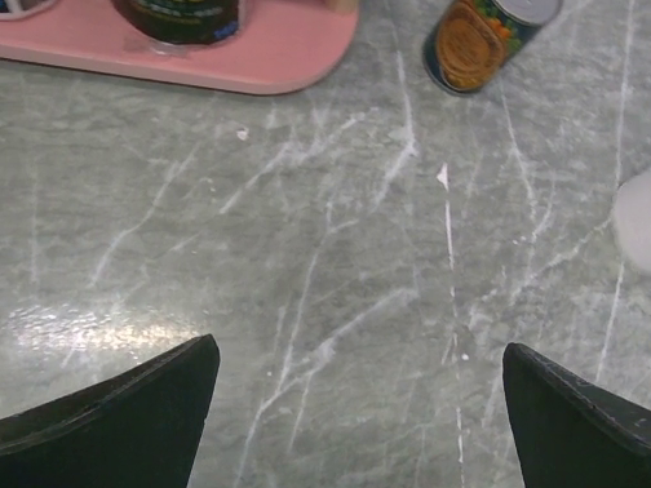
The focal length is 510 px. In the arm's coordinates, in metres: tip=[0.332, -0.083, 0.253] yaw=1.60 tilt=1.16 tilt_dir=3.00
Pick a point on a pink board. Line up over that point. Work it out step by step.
Pink board: at (292, 43)
Where the gripper would land: (253, 389)
Offset right in the picture ≈ 0.006 m
Offset up in the picture ≈ 0.268 m
Picture right, in the arm's axes = (cos(yaw), sin(yaw)) = (cos(1.60), sin(1.60)) = (-0.029, 1.000)
Picture up, in the arm's axes = (-sin(yaw), cos(yaw)) = (-1.000, -0.029)
Move = offset right × picture right + offset up × picture up = 0.006 × (-0.029, 1.000) + 0.268 × (-1.000, -0.029) = (-0.268, -0.002) m
Target = tip + move = (0.332, -0.083) + (-0.268, -0.002) = (0.064, -0.085) m
Length of the move = √((-0.268)² + (-0.002)²) = 0.268 m
Lined up before the move (within 0.02 m)? 0.268 ≥ 0.02, so no
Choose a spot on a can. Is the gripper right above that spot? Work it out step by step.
Can: at (203, 12)
Where the gripper would land: (253, 389)
Offset right in the picture ≈ -0.060 m
Offset up in the picture ≈ 0.241 m
Picture right, in the arm's axes = (cos(yaw), sin(yaw)) = (cos(1.60), sin(1.60)) = (-0.029, 1.000)
Picture up, in the arm's axes = (-sin(yaw), cos(yaw)) = (-1.000, -0.029)
Move = offset right × picture right + offset up × picture up = -0.060 × (-0.029, 1.000) + 0.241 × (-1.000, -0.029) = (-0.239, -0.067) m
Target = tip + move = (0.332, -0.083) + (-0.239, -0.067) = (0.093, -0.150) m
Length of the move = √((-0.239)² + (-0.067)²) = 0.248 m
Lined up (within 0.02 m)? 0.248 ≥ 0.02, so no
